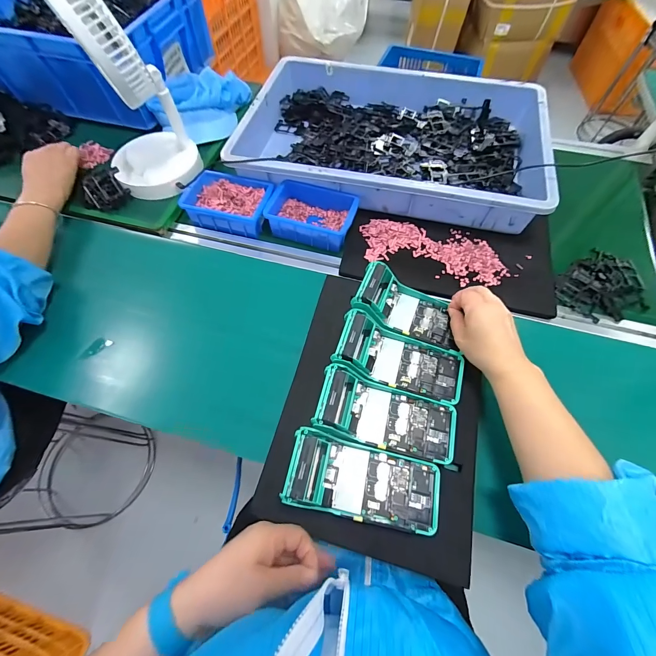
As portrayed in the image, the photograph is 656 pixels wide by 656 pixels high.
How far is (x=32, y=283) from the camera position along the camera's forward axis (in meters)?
0.457

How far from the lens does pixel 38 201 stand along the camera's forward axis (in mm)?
511

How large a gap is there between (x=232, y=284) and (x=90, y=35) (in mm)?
461

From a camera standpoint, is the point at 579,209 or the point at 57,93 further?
the point at 579,209

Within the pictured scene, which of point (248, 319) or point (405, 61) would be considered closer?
point (248, 319)

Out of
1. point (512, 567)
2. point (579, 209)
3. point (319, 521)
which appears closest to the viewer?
point (319, 521)

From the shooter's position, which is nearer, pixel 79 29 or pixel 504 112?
pixel 79 29

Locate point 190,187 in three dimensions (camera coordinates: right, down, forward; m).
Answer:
(-0.240, -0.247, 0.543)

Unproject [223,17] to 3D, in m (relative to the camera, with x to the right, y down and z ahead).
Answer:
(-0.342, -1.017, 1.014)

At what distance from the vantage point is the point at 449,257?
518 mm

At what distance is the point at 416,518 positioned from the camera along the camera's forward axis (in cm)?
33.9

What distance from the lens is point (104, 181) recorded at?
559mm

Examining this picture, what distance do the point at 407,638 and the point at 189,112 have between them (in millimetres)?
810

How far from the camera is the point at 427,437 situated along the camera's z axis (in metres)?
0.382

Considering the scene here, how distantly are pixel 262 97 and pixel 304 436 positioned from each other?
0.637 metres

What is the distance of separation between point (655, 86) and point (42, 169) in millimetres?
1516

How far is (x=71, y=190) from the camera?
21.81 inches

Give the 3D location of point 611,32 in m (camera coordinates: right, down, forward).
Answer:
(1.436, -1.496, 1.570)

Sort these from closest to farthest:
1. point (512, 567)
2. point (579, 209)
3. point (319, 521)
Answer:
point (319, 521)
point (512, 567)
point (579, 209)

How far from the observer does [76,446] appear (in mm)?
1072

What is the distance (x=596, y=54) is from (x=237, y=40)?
193.2 centimetres

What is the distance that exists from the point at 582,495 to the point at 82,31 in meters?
0.707

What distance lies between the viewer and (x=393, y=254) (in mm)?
525
